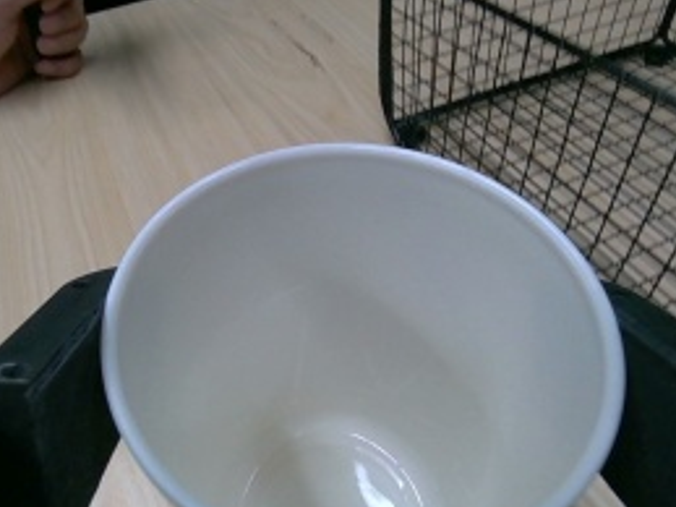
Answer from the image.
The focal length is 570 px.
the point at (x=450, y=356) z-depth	10.6 centimeters
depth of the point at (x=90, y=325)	7.0 centimeters
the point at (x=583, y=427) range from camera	7.2 centimeters
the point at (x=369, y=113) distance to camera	35.6 centimeters
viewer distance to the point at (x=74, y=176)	32.2 centimeters
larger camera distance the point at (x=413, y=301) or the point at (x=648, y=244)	the point at (x=648, y=244)
